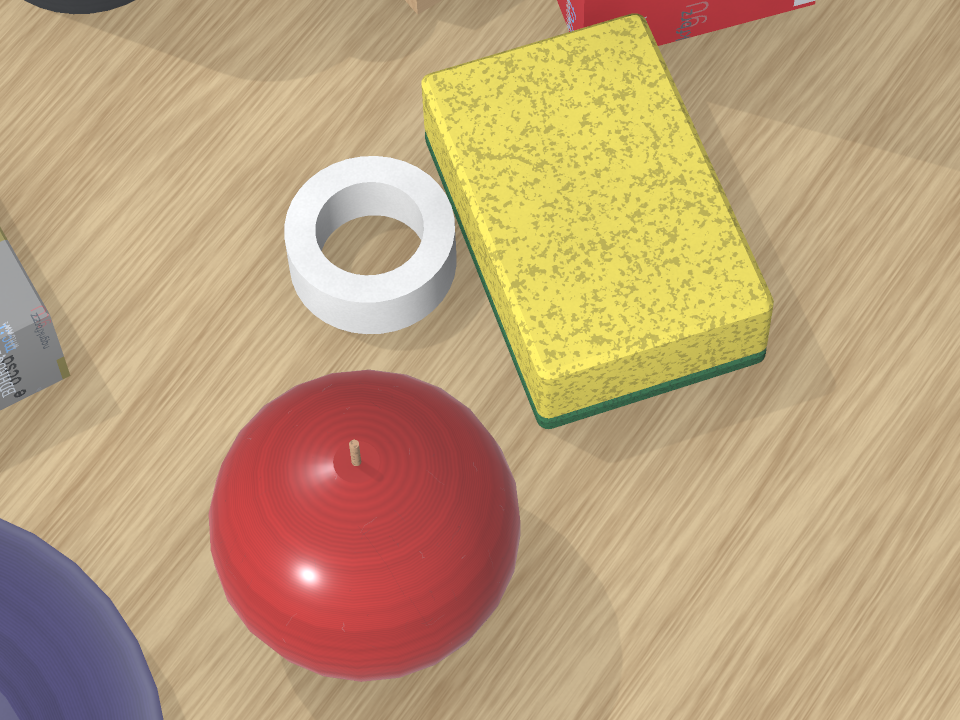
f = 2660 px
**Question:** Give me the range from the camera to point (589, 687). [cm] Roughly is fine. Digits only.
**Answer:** 73

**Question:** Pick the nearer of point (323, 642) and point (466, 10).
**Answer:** point (323, 642)

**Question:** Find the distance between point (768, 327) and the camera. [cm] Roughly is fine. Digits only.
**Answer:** 76

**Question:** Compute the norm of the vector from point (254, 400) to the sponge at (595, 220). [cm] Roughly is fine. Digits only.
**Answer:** 11

